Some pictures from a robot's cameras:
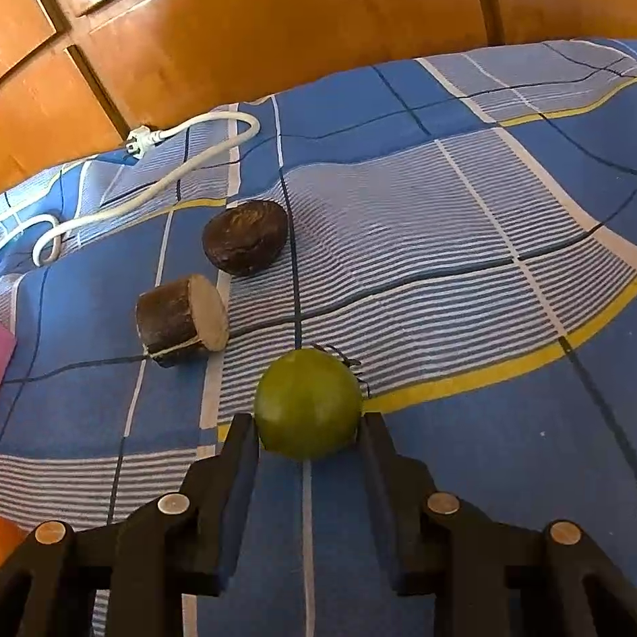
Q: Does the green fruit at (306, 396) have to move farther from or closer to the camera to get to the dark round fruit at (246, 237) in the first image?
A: Farther
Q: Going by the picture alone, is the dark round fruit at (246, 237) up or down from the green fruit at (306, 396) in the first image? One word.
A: Up
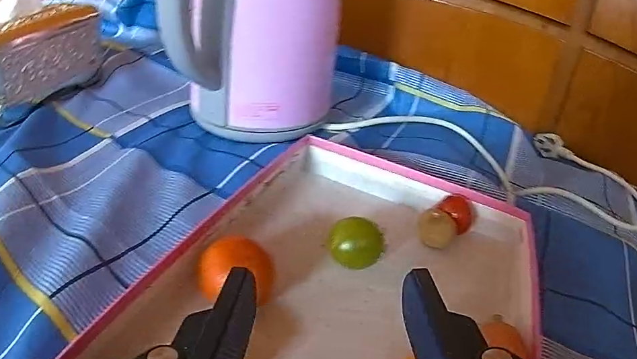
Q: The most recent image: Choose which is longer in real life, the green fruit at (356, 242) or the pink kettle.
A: The pink kettle
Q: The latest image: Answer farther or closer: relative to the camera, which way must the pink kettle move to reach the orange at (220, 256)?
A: Closer
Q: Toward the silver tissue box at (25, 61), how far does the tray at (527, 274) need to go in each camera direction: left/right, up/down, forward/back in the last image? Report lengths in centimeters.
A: Left 43.8 cm, then up 17.7 cm, then forward 10.1 cm
